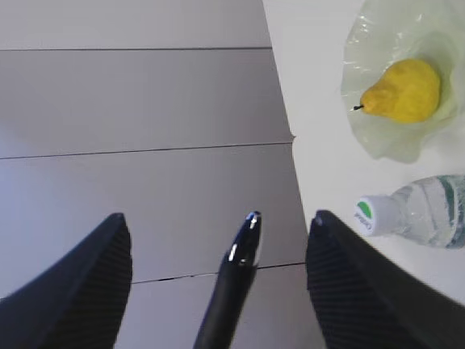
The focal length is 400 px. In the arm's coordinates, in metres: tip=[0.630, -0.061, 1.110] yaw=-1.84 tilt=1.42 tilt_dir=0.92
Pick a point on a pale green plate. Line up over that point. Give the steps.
Pale green plate: pixel (380, 144)
Where the gripper would land: right of the image
Error right in the image ≈ -0.347 m
Error up in the image ≈ 0.001 m
Image right, in the arm's axes = (cos(yaw), sin(yaw)) = (cos(-1.84), sin(-1.84)) = (-0.266, -0.964)
Image up, in the arm's axes = (-sin(yaw), cos(yaw)) = (0.964, -0.266)
Move = error right * image right + error up * image up = -0.347 * (-0.266, -0.964) + 0.001 * (0.964, -0.266) = (0.093, 0.334) m
Goal = tip + move = (0.630, -0.061) + (0.093, 0.334) = (0.723, 0.273) m
Length of the move = sqrt(0.093^2 + 0.334^2) = 0.347 m
Lined up before the move (within 0.02 m)? 0.347 >= 0.02, so no
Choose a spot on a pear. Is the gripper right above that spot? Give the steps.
Pear: pixel (402, 91)
Where the gripper would land: right of the image
Error right in the image ≈ -0.293 m
Error up in the image ≈ 0.064 m
Image right, in the arm's axes = (cos(yaw), sin(yaw)) = (cos(-1.84), sin(-1.84)) = (-0.266, -0.964)
Image up, in the arm's axes = (-sin(yaw), cos(yaw)) = (0.964, -0.266)
Move = error right * image right + error up * image up = -0.293 * (-0.266, -0.964) + 0.064 * (0.964, -0.266) = (0.140, 0.265) m
Goal = tip + move = (0.630, -0.061) + (0.140, 0.265) = (0.770, 0.204) m
Length of the move = sqrt(0.140^2 + 0.265^2) = 0.300 m
Lined up (within 0.02 m)? 0.300 >= 0.02, so no
